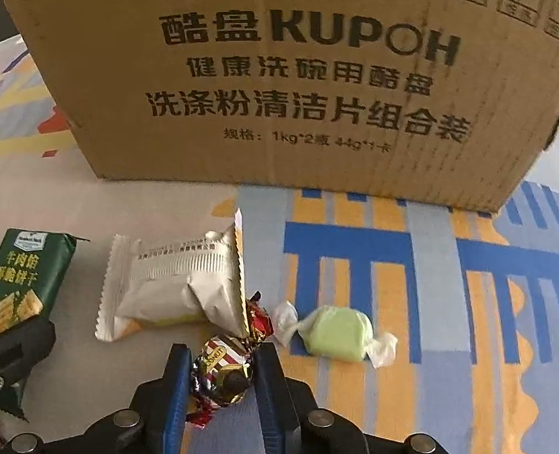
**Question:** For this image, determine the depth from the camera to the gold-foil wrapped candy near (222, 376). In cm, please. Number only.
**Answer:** 10.1

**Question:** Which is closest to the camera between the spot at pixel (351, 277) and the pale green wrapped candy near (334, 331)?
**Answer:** pale green wrapped candy near (334, 331)

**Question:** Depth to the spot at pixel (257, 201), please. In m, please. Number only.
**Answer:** 0.173

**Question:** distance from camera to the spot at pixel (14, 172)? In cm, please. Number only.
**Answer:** 19.8

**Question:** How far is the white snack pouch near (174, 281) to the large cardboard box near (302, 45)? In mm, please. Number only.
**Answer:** 95

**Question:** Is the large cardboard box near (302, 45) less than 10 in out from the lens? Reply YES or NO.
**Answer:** YES

